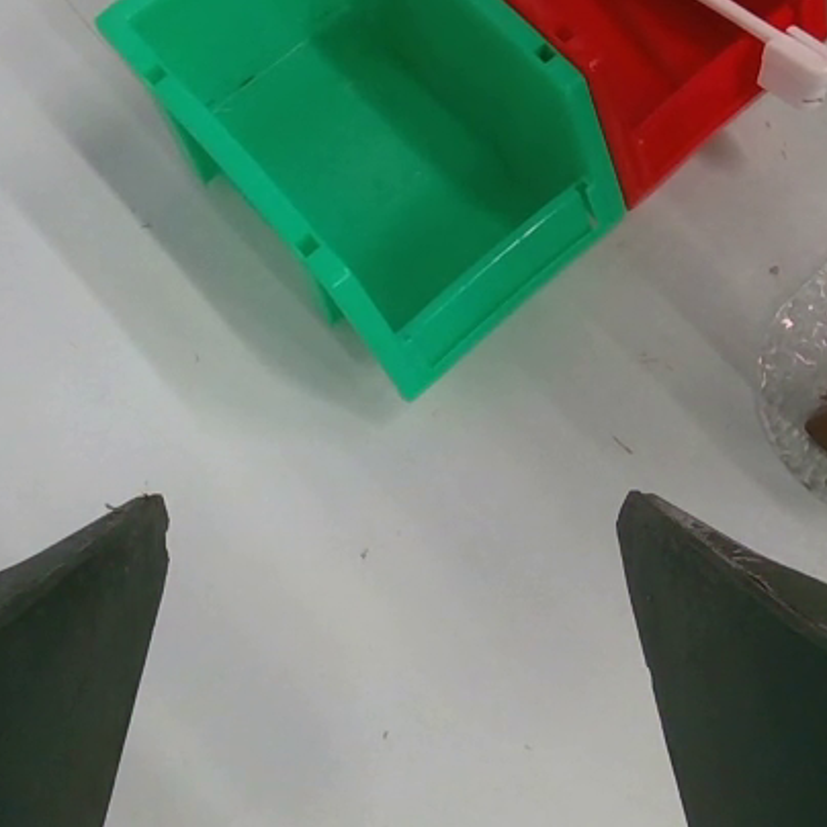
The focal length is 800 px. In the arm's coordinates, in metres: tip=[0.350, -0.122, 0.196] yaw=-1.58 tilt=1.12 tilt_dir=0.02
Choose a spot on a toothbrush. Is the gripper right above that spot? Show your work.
Toothbrush: at (799, 68)
Spot straight below the gripper: (419, 561)
Error right in the image ≈ 0.151 m
Error up in the image ≈ 0.182 m
Image right, in the arm's axes = (cos(yaw), sin(yaw)) = (cos(-1.58), sin(-1.58)) = (-0.009, -1.000)
Image up, in the arm's axes = (-sin(yaw), cos(yaw)) = (1.000, -0.009)
Move = error right × image right + error up × image up = 0.151 × (-0.009, -1.000) + 0.182 × (1.000, -0.009) = (0.181, -0.153) m
Goal = tip + move = (0.350, -0.122) + (0.181, -0.153) = (0.531, -0.275) m
Distance to move = √(0.181² + (-0.153)²) = 0.237 m
Lined up (within 0.02 m)? 0.237 ≥ 0.02, so no
